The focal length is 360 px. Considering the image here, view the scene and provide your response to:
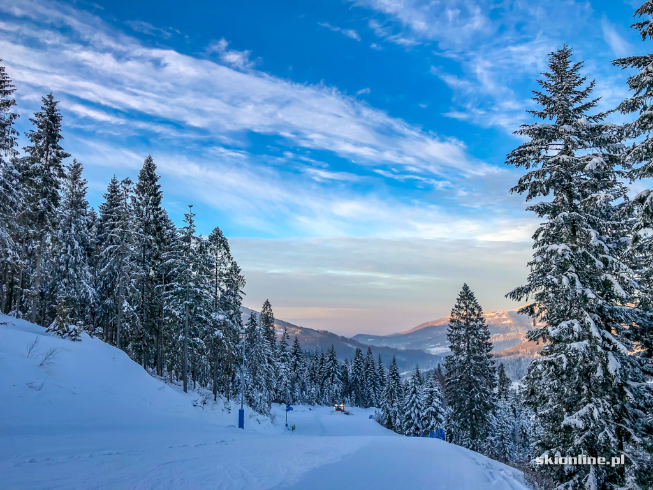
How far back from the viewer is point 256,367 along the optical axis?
45.9 metres

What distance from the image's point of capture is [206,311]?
105 ft

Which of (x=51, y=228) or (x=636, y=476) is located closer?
(x=636, y=476)

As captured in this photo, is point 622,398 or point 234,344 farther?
point 234,344

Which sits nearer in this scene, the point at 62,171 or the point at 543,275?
the point at 543,275

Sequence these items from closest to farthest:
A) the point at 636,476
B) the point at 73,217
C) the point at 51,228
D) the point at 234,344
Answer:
1. the point at 636,476
2. the point at 51,228
3. the point at 73,217
4. the point at 234,344

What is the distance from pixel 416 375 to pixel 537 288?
42447 millimetres

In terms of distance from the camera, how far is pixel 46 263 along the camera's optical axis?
31219mm

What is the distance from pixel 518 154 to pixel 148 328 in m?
32.4

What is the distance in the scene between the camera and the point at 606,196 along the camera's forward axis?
10.6 metres

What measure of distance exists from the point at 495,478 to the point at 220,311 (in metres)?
27.7

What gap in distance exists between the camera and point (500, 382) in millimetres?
60250

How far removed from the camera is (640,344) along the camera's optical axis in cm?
1291

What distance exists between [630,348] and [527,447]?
184ft

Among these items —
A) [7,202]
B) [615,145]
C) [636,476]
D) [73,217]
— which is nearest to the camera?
[636,476]

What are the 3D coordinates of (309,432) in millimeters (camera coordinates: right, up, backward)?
(-2118, -23540, -45688)

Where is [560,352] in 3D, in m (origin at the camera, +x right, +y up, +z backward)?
(7.72, -3.54, -12.01)

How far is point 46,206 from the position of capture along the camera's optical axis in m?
25.4

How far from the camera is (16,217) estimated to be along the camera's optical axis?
78.1 ft

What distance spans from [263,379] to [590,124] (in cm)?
4299

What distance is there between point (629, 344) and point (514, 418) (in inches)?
2253

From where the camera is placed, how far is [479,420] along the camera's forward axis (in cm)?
3141

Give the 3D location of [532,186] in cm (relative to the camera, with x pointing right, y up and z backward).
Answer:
(767, 217, -1355)
